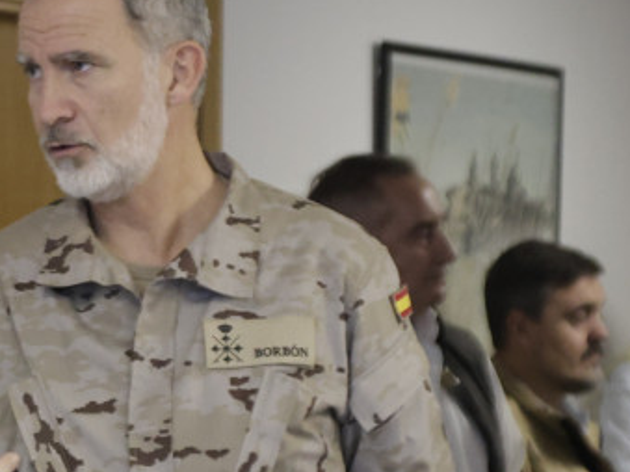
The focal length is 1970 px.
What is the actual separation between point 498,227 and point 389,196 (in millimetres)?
3001

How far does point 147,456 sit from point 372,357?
32 centimetres

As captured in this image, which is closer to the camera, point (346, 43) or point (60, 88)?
point (60, 88)

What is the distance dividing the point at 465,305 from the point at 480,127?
24.5 inches

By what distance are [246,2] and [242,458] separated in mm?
3523

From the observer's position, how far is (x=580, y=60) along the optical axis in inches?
292

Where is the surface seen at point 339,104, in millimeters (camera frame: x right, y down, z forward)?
(74, -408, 6186)

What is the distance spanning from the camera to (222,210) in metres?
2.52

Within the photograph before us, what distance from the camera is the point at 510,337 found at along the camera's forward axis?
472 cm

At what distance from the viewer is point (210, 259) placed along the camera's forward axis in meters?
2.46

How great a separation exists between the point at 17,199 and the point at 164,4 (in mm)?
2614

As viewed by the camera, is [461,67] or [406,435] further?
[461,67]

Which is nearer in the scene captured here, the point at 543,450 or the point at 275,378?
the point at 275,378

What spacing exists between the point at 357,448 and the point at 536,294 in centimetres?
221

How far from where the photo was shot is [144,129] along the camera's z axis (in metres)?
2.46

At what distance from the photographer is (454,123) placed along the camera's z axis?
21.9 ft

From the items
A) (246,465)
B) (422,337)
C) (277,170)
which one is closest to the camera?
(246,465)

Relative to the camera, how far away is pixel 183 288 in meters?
2.45

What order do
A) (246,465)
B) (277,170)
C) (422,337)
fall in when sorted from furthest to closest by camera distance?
(277,170), (422,337), (246,465)

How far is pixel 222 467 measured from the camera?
2.38m

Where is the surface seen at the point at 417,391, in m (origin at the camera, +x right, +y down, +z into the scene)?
(0.13, 0.20, 2.52)

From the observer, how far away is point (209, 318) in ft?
7.98

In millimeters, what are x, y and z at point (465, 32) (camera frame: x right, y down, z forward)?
(506, -689, 6778)
